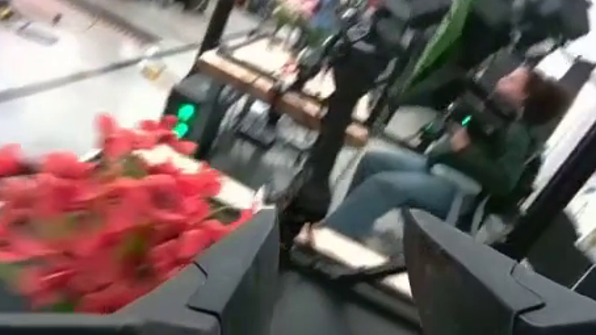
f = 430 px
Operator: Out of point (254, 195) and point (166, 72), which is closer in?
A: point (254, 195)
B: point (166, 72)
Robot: A
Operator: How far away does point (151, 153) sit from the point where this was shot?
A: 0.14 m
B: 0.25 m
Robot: B
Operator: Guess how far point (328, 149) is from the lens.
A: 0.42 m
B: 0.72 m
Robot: B
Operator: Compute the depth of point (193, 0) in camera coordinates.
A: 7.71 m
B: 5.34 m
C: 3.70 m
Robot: B
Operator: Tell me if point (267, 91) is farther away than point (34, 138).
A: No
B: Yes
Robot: A
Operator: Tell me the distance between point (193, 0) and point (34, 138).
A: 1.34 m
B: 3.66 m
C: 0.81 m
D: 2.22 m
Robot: B
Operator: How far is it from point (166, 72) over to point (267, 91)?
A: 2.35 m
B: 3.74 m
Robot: A
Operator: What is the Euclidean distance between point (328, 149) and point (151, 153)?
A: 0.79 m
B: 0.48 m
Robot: B
